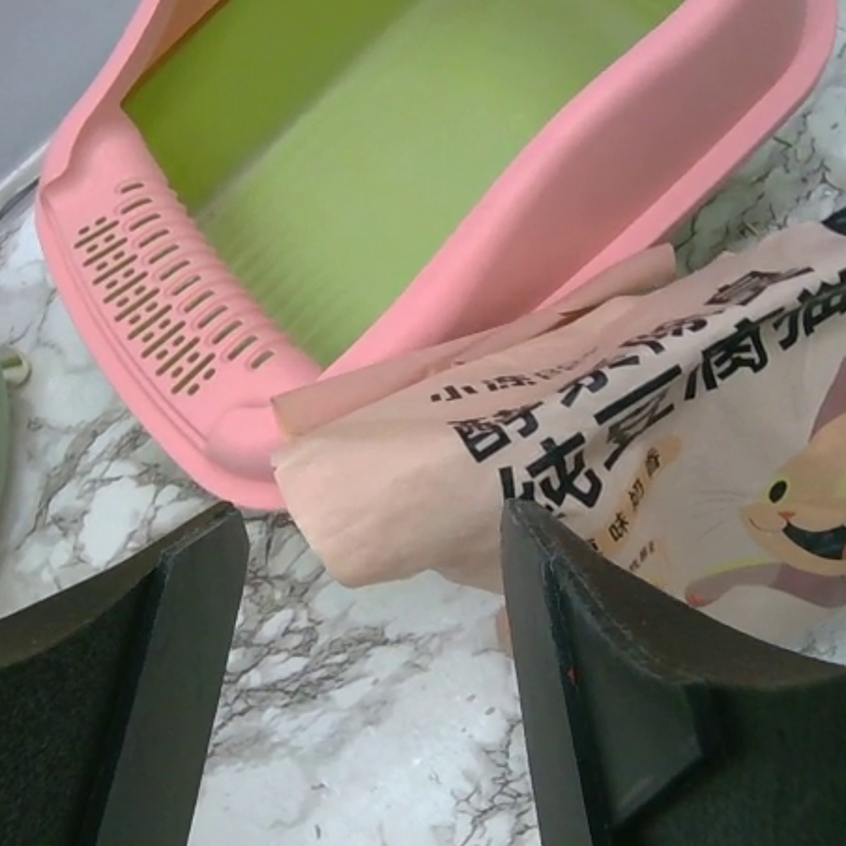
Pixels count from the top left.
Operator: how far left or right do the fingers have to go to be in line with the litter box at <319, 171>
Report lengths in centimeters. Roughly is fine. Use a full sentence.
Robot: To line the gripper up with the litter box at <319, 171>, it needs to move 4 cm to the left.
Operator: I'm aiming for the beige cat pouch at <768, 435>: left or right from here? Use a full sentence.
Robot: Relative to my fingers, the beige cat pouch at <768, 435> is on my right.
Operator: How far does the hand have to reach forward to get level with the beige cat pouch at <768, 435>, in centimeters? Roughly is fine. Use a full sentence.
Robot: Measured along the approach axis, the fingertips are short of the beige cat pouch at <768, 435> by 5 cm.
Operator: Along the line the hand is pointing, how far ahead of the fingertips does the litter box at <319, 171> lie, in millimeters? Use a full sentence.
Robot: Counting only the direction the gripper points, the litter box at <319, 171> is ahead of the jaw tips by 333 mm.
